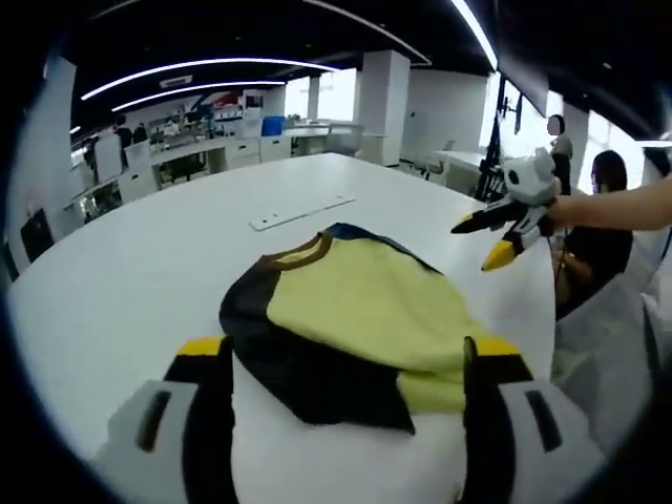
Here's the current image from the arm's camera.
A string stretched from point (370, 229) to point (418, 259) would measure 0.16 m.
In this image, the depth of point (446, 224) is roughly 0.53 m.
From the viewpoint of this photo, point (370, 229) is 0.48 m away.
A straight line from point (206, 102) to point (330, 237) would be 7.24 m long.
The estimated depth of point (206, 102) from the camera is 4.57 m.
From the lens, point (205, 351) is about 0.08 m away.
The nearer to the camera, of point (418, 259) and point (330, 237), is point (418, 259).
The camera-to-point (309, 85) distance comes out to 5.63 m.
